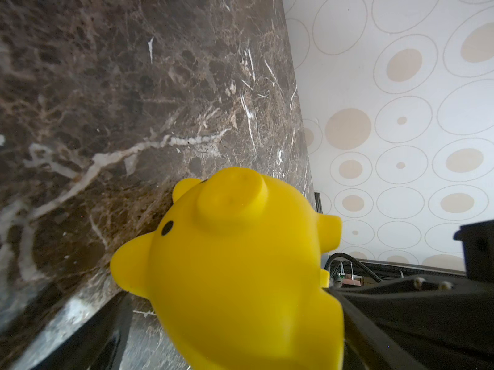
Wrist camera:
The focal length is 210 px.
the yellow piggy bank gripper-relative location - 1mm left / 26mm up / 6mm back
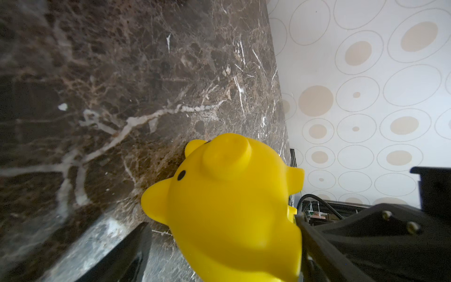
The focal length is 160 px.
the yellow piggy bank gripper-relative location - 1mm right / 18mm up / 4mm back
